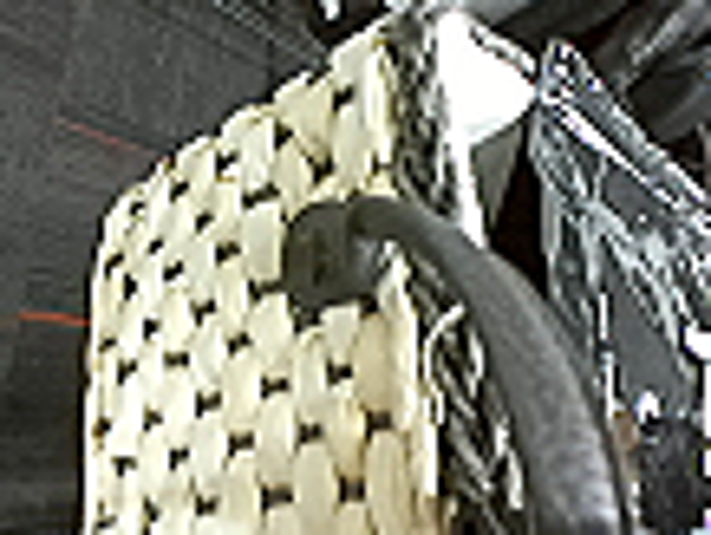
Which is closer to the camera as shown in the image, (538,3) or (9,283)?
(9,283)

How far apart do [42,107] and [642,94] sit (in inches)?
43.25

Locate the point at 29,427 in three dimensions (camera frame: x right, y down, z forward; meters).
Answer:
(-0.460, 0.227, 0.853)

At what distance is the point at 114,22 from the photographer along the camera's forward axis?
1.108 metres

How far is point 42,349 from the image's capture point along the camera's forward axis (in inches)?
35.00

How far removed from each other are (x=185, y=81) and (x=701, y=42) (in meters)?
1.114

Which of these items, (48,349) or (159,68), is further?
(159,68)

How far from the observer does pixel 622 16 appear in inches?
42.65

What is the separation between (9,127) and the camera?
0.940 metres

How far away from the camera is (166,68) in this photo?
1163mm

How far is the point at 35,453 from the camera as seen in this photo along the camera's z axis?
85.1cm

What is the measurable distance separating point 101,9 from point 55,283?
20.33 inches

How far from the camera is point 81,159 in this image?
1.005 metres

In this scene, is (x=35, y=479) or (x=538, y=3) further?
(x=538, y=3)

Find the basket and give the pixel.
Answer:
(264,368)

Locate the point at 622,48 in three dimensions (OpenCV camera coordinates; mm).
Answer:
(509, -416, 1086)

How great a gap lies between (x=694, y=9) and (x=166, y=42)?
39.18 inches

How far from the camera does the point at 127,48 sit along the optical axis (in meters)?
1.112
